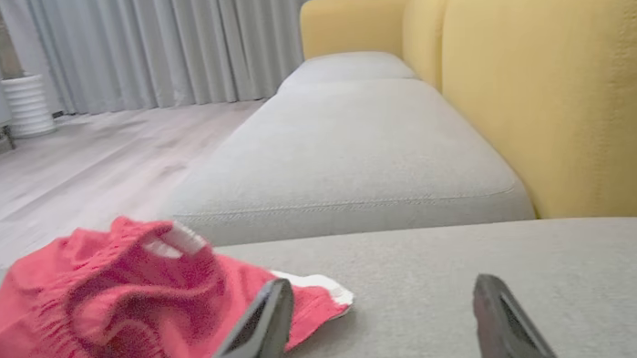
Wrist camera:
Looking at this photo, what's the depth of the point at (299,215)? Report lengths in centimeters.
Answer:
62.3 centimetres.
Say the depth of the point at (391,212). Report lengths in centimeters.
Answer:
60.7 centimetres.
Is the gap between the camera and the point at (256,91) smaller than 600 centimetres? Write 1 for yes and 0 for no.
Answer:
1
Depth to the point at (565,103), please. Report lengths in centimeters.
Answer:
57.0 centimetres.
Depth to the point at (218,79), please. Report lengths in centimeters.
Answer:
378.2 centimetres.
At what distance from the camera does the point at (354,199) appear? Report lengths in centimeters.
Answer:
62.2 centimetres.
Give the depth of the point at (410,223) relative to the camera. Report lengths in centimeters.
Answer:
60.4 centimetres.
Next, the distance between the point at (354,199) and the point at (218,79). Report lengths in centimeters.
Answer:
335.4 centimetres.
